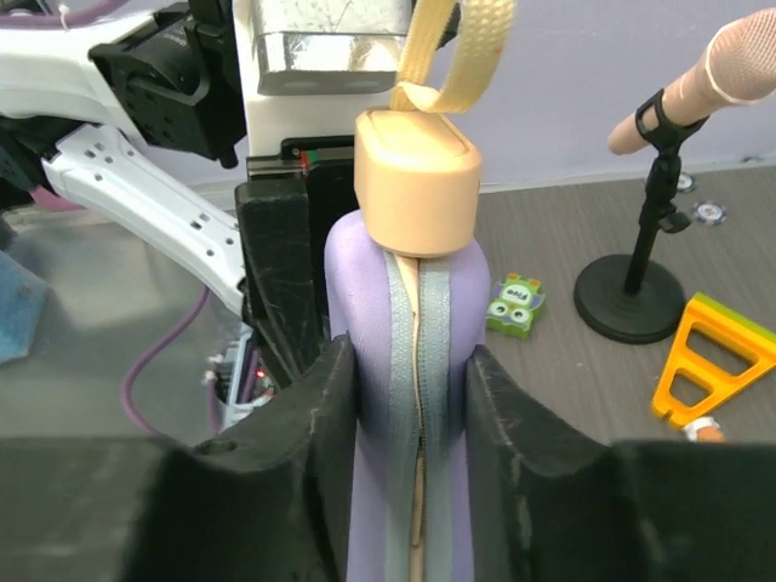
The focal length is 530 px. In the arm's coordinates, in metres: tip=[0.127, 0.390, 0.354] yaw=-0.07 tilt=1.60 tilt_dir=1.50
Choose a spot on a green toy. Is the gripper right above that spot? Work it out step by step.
Green toy: at (517, 306)
Where the gripper would land: (414, 351)
Error right in the image: about 0.082 m
Error up in the image: about 0.268 m
Image right, in the arm's axes = (cos(yaw), sin(yaw)) = (cos(-0.07), sin(-0.07)) = (0.998, -0.070)
Image up, in the arm's axes = (-sin(yaw), cos(yaw)) = (0.070, 0.998)
Move = error right * image right + error up * image up = 0.082 * (0.998, -0.070) + 0.268 * (0.070, 0.998) = (0.101, 0.262) m
Goal = tip + move = (0.127, 0.390) + (0.101, 0.262) = (0.228, 0.652) m
Distance to move = sqrt(0.101^2 + 0.262^2) = 0.281 m
Lined up (within 0.02 m)? 0.281 >= 0.02, so no
